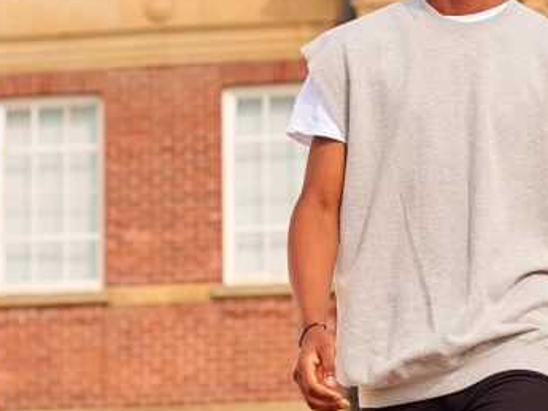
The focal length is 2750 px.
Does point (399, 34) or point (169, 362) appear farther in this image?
point (169, 362)

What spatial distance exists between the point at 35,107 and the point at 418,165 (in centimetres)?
1818

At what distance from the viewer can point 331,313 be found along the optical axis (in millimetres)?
6831

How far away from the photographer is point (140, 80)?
79.5ft

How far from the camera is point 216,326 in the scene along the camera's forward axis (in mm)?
23728

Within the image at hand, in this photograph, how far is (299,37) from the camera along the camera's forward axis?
78.3 feet

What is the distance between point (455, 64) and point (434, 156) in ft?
0.83

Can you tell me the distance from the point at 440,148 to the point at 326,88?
0.34m

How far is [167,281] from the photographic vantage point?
23.9 meters

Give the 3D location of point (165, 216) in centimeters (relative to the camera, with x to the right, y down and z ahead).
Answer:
(-94, 10, 2402)

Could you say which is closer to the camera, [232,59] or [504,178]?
[504,178]

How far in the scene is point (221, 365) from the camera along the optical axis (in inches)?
930

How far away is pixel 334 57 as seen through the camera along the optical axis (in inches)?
264

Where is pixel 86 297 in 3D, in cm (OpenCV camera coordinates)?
(-163, 80, 2395)

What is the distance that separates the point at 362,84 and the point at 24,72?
58.8 ft

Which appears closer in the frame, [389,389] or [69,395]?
[389,389]

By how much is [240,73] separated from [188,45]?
53 centimetres

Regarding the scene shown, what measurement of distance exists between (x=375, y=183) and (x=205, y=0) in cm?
1759

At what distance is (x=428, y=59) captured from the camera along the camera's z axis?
668cm

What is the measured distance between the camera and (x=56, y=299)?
78.7 feet

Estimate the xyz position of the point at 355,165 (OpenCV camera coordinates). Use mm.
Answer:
(196, -96, 6634)
